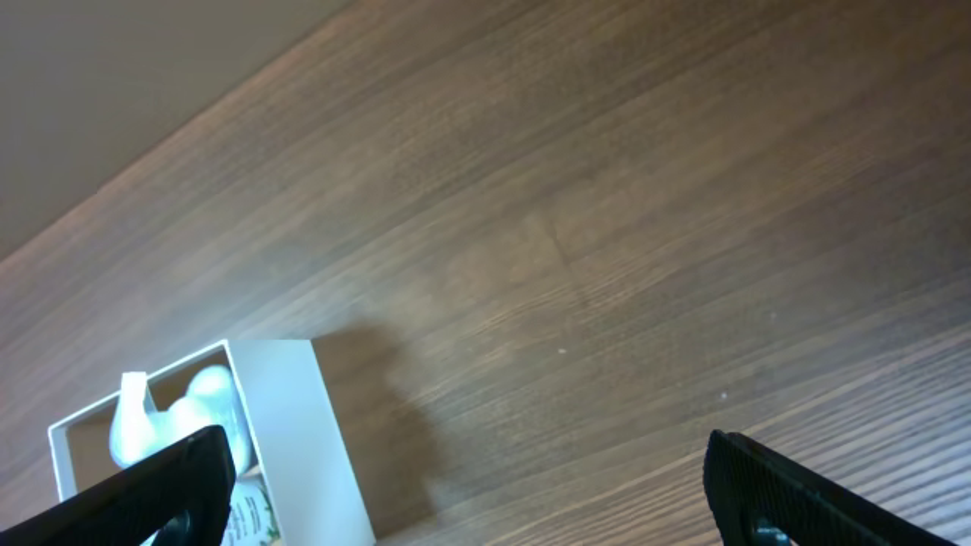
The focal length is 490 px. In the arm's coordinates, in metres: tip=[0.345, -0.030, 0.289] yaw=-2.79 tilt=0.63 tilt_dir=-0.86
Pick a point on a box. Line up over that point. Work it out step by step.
Box: at (301, 454)
Going straight down, the gripper lands at: (578, 375)
Gap right in the image ≈ -0.205 m
Gap up in the image ≈ -0.061 m
Image right, in the arm's axes = (cos(yaw), sin(yaw)) = (cos(-2.79), sin(-2.79)) = (-0.939, -0.344)
Image up, in the arm's axes = (-sin(yaw), cos(yaw)) = (0.344, -0.939)
Move = gap right × image right + gap up × image up = -0.205 × (-0.939, -0.344) + (-0.061) × (0.344, -0.939) = (0.172, 0.128) m
New position = tip + move = (0.345, -0.030) + (0.172, 0.128) = (0.517, 0.098) m
Distance to move = √(0.172² + 0.128²) = 0.214 m
Already lined up (within 0.02 m)? 0.214 ≥ 0.02, so no
